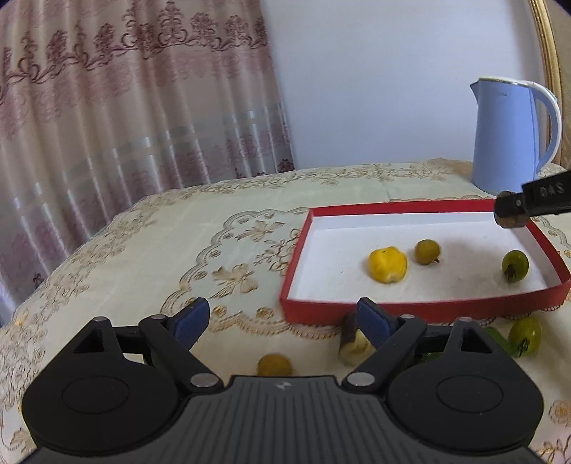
Question: Which is farther away in this picture, the spot at [423, 333] or the small yellow-brown fruit @ [274, 365]? Tell me briefly.
Answer: The more distant is the small yellow-brown fruit @ [274, 365].

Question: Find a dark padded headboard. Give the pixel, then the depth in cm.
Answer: I can't tell, because I don't see any dark padded headboard.

Question: Locate the patterned curtain and estimate the distance from the camera (cm).
Answer: [125, 125], 76.4cm

Question: Find a yellow fruit and give the pixel.
Answer: [387, 264]

Question: The spot at [206, 73] is how far from the camera? Tell me briefly.
Answer: The spot at [206, 73] sits about 91.5cm away.

Question: whether the spot at [80, 160] is farther from the viewer than the spot at [114, 265]
Reply YES or NO.
Answer: YES

